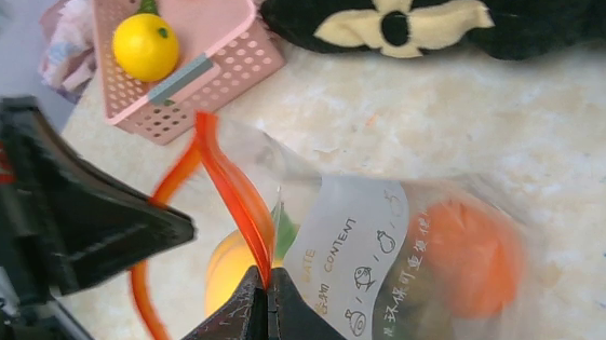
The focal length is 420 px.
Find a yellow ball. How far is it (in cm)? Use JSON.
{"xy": [144, 42], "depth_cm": 50.8}
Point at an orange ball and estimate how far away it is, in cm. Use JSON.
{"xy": [494, 262], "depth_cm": 28.3}
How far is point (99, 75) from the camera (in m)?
0.509
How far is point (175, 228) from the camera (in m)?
0.264
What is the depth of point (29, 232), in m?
0.198
